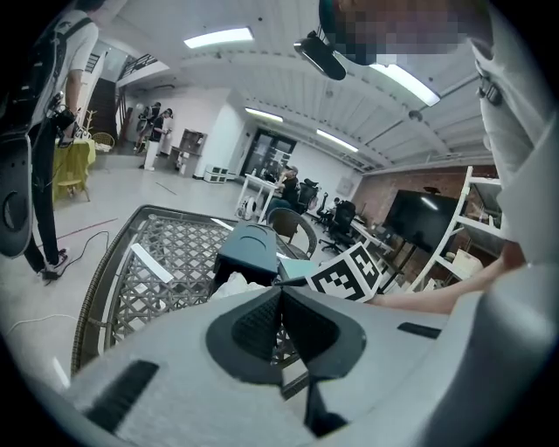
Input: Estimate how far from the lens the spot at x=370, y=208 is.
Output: 336.6 centimeters.
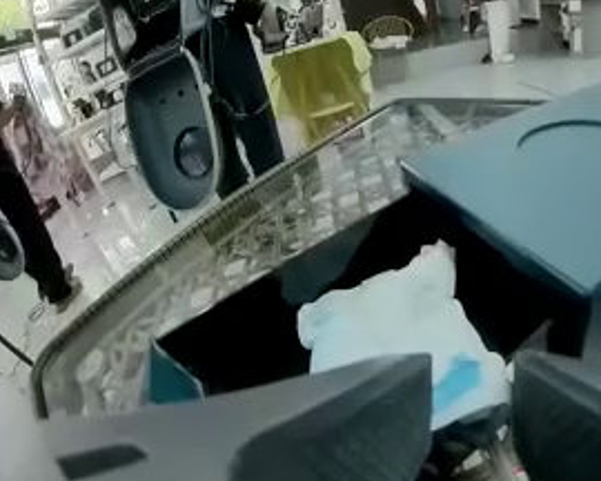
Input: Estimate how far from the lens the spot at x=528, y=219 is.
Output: 12.1 centimeters.
